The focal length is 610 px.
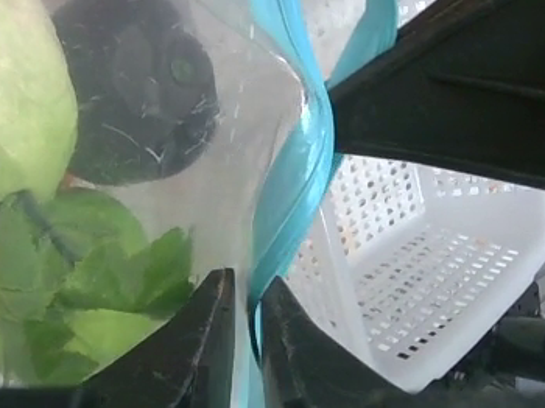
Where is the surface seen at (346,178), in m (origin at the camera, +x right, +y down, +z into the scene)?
(0.057, -0.020, 0.476)

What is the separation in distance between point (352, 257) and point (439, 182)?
0.387 ft

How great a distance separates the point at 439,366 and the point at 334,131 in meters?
0.27

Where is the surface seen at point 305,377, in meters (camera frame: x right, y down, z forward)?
(0.004, 0.023, 0.081)

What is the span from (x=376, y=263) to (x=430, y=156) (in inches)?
12.94

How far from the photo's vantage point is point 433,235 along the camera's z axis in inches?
20.74

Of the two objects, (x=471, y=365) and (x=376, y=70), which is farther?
(x=471, y=365)

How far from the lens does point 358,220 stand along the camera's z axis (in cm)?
48.7

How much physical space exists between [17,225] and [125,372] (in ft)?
0.28

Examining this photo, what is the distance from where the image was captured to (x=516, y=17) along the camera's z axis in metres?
0.15

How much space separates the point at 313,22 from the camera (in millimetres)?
449

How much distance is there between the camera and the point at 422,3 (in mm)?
498

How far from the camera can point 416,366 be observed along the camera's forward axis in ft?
1.21

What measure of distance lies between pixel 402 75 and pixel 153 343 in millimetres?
99

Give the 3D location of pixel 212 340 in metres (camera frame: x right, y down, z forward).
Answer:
(-0.010, 0.023, 0.103)

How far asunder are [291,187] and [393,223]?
39.2 cm

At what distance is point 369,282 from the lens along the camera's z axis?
467 millimetres

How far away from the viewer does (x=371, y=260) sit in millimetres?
492

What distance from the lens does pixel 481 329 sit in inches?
16.32
